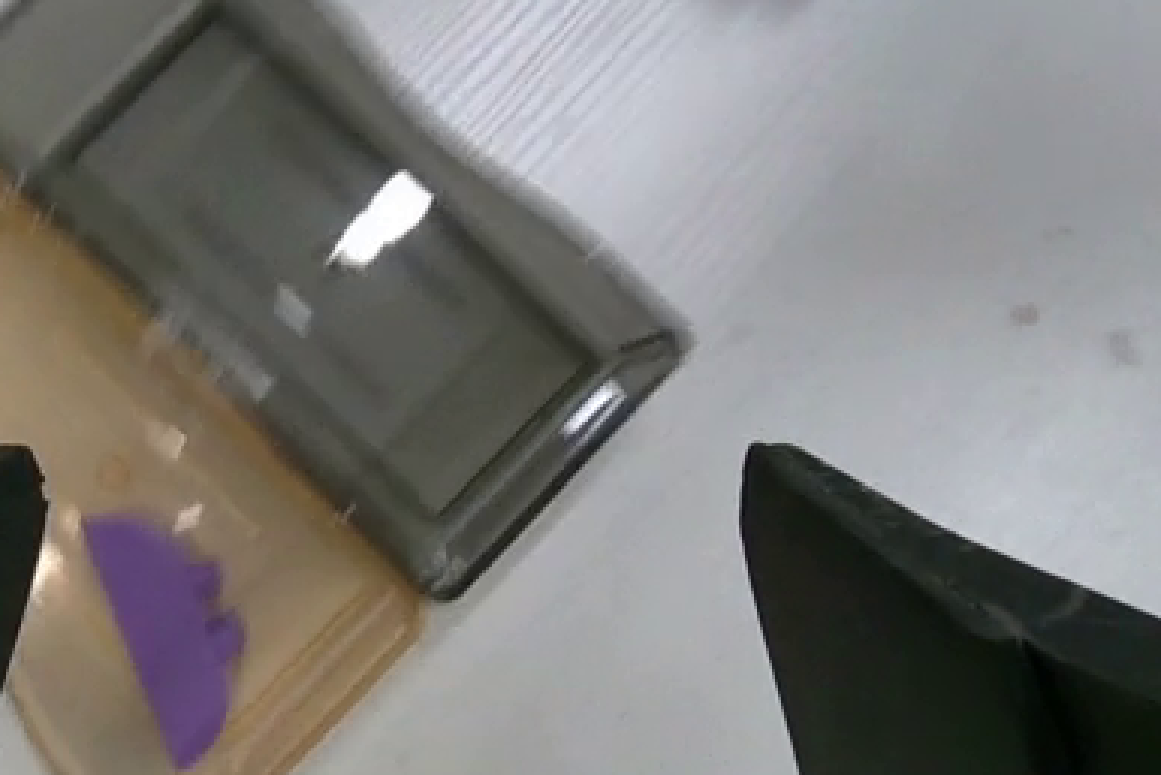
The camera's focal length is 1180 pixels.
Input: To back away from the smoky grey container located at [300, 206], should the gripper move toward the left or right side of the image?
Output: right
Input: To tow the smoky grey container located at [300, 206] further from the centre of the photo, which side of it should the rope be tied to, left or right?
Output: left
